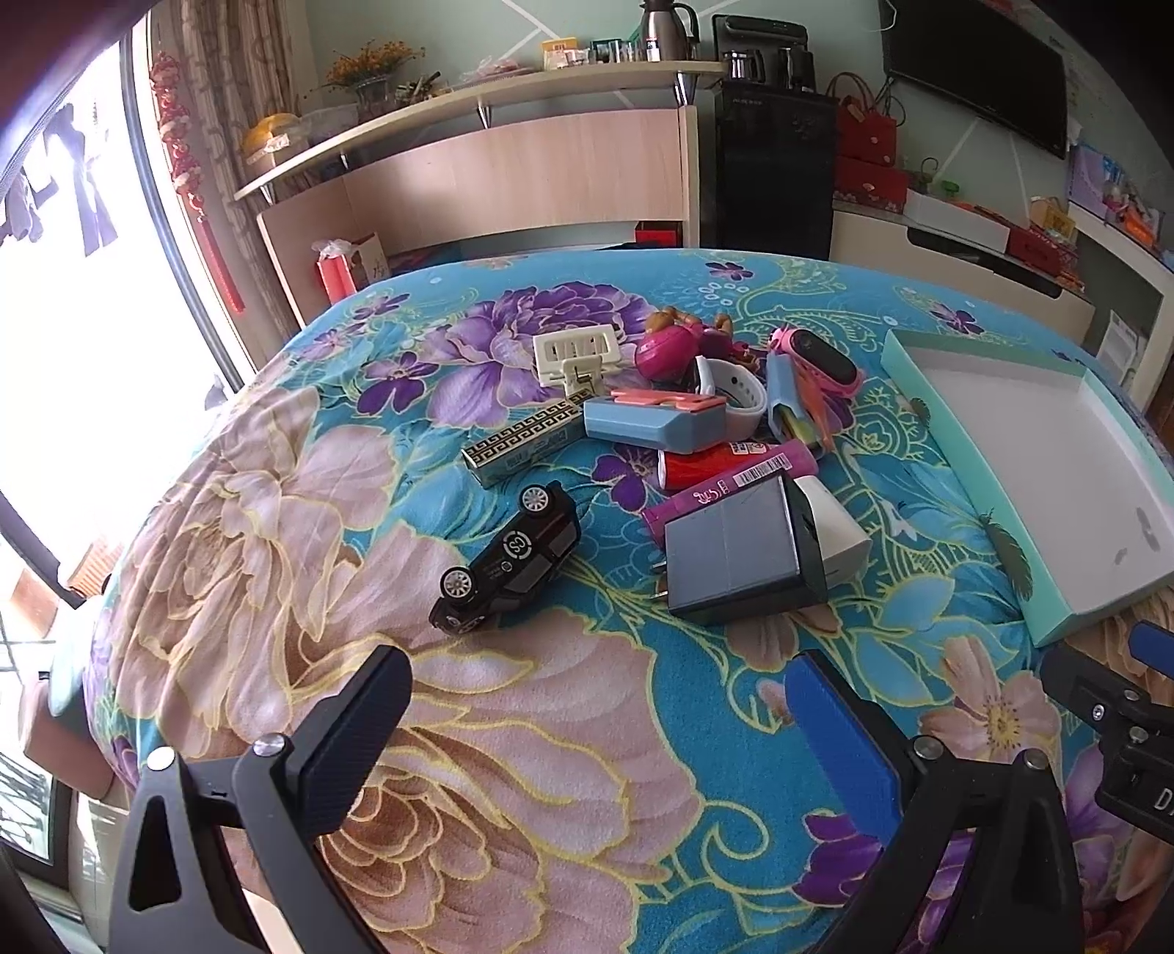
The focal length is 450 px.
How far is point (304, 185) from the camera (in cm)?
102.5
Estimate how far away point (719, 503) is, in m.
0.153
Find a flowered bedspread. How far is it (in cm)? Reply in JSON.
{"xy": [596, 773], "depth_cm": 13.4}
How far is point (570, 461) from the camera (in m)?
0.230
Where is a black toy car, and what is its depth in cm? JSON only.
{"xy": [507, 574], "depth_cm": 16.1}
